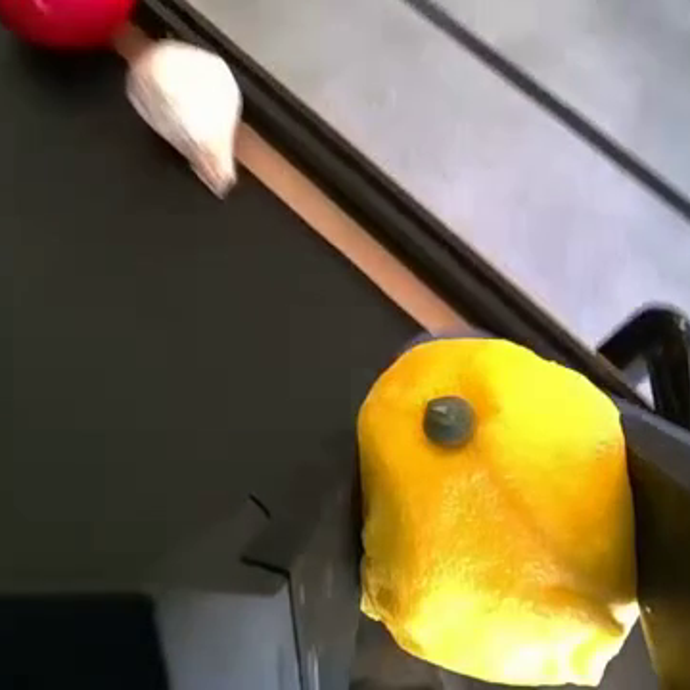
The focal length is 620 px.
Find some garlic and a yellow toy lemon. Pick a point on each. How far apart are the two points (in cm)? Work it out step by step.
Garlic: pixel (184, 94), depth ≈ 28.0 cm
Yellow toy lemon: pixel (495, 480), depth ≈ 8.3 cm
Gap across the image ≈ 17.3 cm
Depth gap = 28.0 − 8.3 = 19.7 cm
Distance = √(gap across the image² + depth gap²) = √(17.3² + 19.7²) = 26.2 cm
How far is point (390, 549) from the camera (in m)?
0.086
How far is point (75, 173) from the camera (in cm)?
28.4
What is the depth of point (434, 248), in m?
0.288
